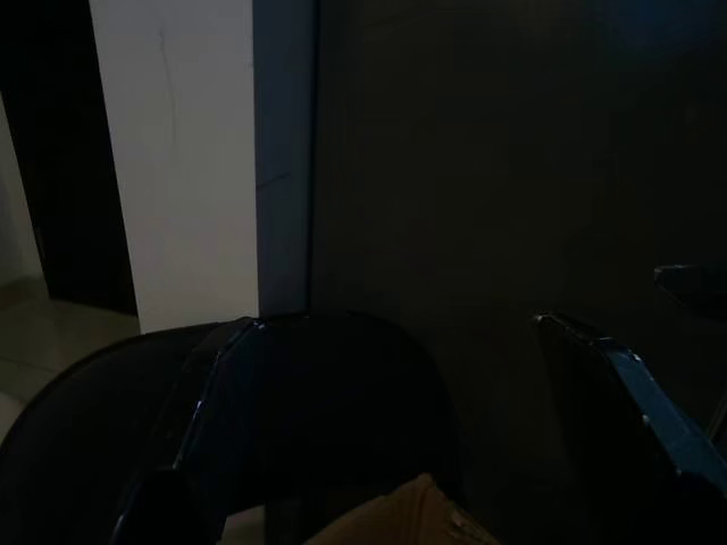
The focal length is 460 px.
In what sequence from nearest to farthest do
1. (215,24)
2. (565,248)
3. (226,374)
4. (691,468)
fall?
(691,468)
(226,374)
(215,24)
(565,248)

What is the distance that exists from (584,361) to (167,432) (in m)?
0.073

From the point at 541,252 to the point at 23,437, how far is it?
1.592ft

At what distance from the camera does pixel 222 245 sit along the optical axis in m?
0.438

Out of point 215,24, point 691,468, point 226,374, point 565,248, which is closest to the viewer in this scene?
point 691,468

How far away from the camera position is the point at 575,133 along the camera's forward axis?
436mm

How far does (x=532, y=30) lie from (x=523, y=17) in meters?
0.014

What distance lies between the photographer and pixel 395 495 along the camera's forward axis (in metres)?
0.446

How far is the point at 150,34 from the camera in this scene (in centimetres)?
38.6

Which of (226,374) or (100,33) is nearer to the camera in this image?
(226,374)

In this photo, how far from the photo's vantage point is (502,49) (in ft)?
1.411

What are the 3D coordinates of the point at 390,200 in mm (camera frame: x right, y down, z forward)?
(21, -75, 512)

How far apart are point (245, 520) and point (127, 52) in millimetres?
503

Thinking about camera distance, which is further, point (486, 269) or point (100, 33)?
point (486, 269)

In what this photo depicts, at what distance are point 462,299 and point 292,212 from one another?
211 millimetres

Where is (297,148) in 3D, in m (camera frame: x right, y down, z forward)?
(-0.077, -0.126, 0.483)

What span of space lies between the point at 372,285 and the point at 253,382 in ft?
1.493

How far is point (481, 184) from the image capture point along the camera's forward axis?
1.566 feet

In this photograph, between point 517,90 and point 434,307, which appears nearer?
point 517,90

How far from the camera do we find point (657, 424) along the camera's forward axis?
0.068 metres

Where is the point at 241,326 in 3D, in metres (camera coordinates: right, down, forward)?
(-0.027, 0.012, 0.097)

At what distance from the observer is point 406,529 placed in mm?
454

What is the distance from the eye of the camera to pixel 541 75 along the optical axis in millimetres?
428
